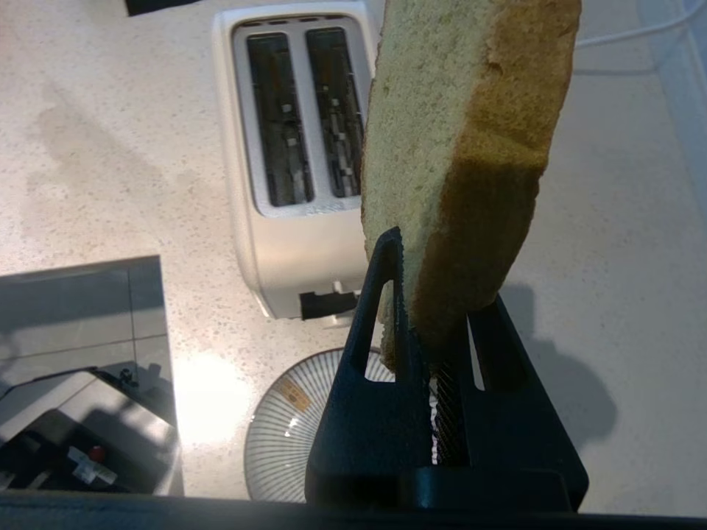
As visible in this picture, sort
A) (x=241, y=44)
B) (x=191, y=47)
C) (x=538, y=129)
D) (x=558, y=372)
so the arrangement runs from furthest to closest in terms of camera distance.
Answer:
(x=191, y=47), (x=558, y=372), (x=241, y=44), (x=538, y=129)

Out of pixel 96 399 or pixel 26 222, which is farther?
pixel 96 399

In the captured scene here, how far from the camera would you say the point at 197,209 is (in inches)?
18.35

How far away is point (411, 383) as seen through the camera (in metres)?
0.08

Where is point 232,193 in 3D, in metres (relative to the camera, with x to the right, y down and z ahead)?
(-0.077, -0.045, 0.306)

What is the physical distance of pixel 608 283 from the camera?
0.47 m

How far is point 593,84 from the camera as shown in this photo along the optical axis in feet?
1.78

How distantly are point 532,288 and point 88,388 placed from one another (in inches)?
35.96

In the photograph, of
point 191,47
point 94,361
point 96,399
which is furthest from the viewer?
point 94,361

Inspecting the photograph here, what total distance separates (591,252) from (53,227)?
0.54m

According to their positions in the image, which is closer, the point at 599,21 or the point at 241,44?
the point at 241,44

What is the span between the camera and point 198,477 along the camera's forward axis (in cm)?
41.8

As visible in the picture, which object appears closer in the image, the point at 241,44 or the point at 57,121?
the point at 241,44

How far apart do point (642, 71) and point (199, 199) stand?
53.1 centimetres

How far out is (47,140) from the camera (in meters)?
0.47

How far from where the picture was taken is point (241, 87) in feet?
1.04

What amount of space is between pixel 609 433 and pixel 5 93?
0.67 m

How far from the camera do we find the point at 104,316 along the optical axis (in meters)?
1.18

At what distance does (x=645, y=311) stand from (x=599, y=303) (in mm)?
48

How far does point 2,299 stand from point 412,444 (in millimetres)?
1422

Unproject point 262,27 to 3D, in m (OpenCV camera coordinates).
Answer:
(-0.063, -0.165, 0.331)

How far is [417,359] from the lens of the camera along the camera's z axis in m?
0.09

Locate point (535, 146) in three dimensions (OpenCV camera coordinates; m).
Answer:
(0.026, -0.017, 0.067)
